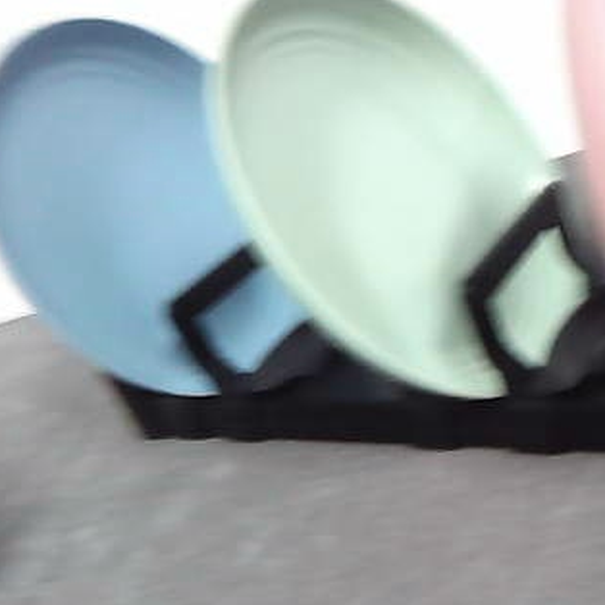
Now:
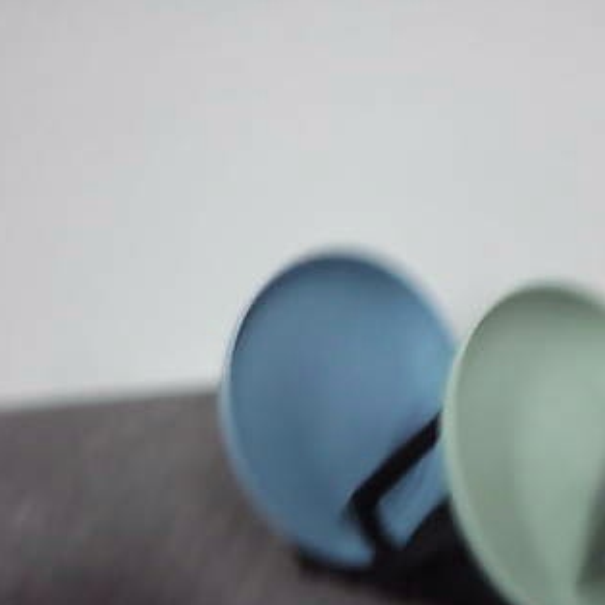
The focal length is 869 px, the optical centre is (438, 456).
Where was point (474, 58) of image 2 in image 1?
out of view
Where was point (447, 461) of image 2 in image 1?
[226, 170]
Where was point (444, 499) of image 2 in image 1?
[296, 318]
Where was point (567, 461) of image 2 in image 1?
[407, 210]
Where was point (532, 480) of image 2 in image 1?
[362, 226]
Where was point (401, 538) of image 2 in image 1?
[247, 369]
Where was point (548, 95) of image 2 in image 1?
out of view
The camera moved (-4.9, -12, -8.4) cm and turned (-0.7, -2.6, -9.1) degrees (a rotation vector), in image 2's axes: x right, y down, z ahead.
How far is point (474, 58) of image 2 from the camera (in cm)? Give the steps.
In image 1: out of view, so can't triangulate
Depth ≈ 67.5 cm
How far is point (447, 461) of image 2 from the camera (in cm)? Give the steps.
In image 1: (226, 170)
Lens distortion: small
Without the rotation = (226, 170) rotated by (0.7, 2.6, 9.1) degrees = (315, 134)
Shift in y = 134 − 461 = -327 px
Pixels from centre = 134 − 456 = -322 px
Depth = (focal length × move down − pixels from centre × move ahead) ÷ shift = (869 × (-12) − (-322) × (-8.4)) ÷ (-327) = (-10428 − 2704.8) ÷ (-327) = -13132.8 ÷ (-327) = 40.2 cm
